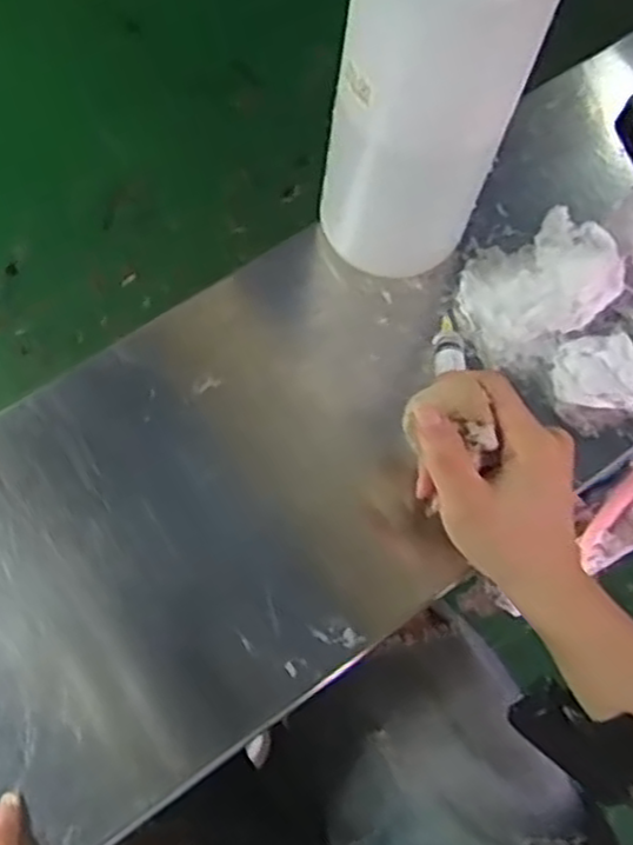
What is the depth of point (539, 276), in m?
0.483
